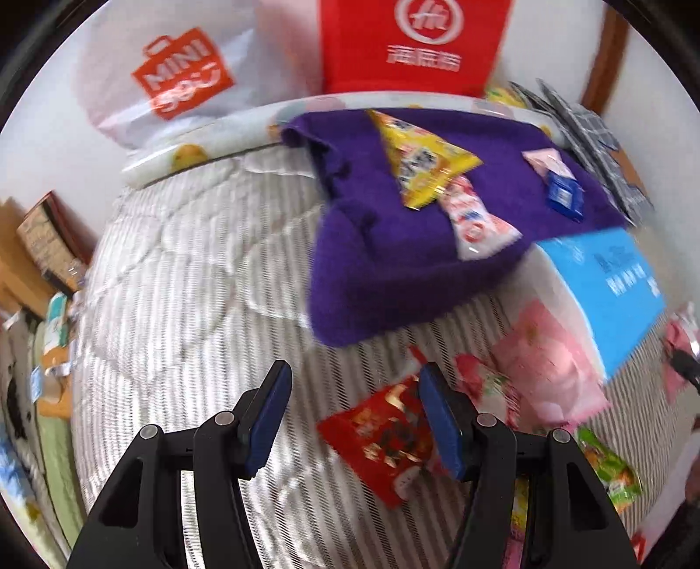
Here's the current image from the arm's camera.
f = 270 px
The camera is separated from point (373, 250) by 17.3 centimeters.
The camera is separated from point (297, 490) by 11.0 centimeters.
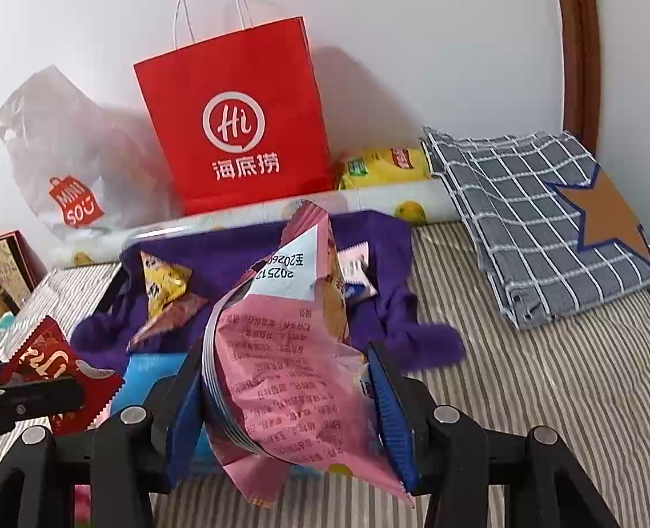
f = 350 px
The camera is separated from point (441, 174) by 44.6 centimeters.
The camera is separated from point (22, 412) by 10.6 centimeters.
